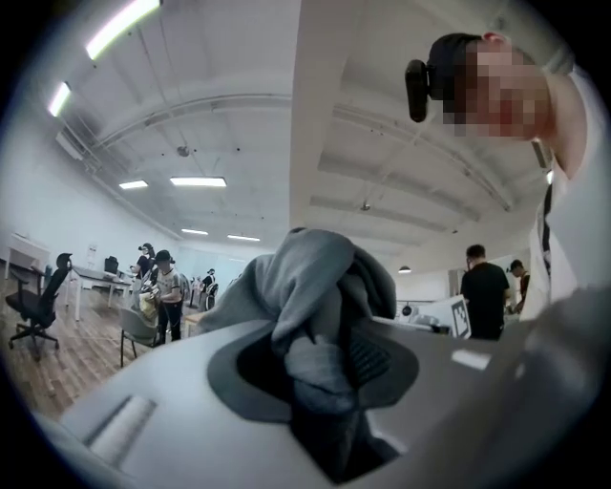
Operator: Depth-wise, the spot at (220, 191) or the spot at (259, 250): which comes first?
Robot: The spot at (220, 191).
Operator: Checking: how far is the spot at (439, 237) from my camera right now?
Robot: 16.8 ft.
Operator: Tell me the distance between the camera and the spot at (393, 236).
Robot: 19.1 ft.
